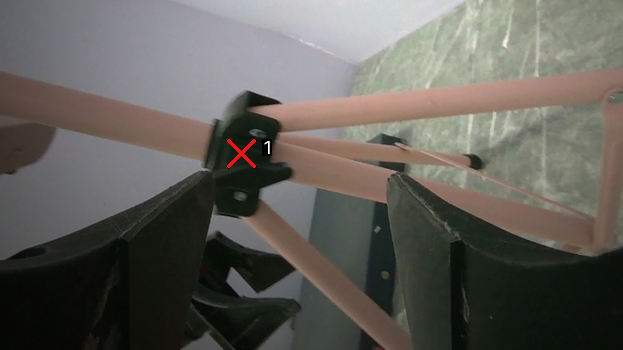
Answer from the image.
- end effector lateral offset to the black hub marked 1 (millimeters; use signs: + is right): -28
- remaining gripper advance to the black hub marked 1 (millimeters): 27
